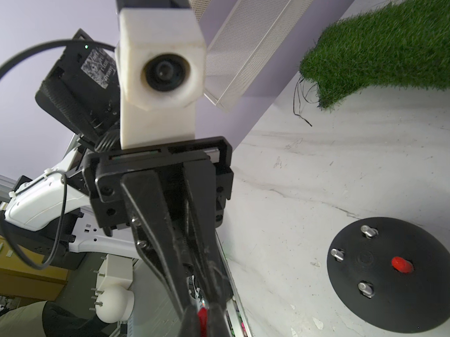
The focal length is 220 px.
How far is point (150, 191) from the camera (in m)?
0.131
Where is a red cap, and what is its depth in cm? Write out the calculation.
Position in the image: (401, 264)
Opposite edges: (391, 259), (412, 271)
Size in pixels = √((412 − 391)² + (271 − 259)²) = 24 px
True size ≈ 2.2 cm
Distance = focal length × true size ÷ size in pixels = 220 × 2.2 ÷ 24 = 20.2 cm
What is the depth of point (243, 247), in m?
0.530
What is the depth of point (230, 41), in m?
0.526
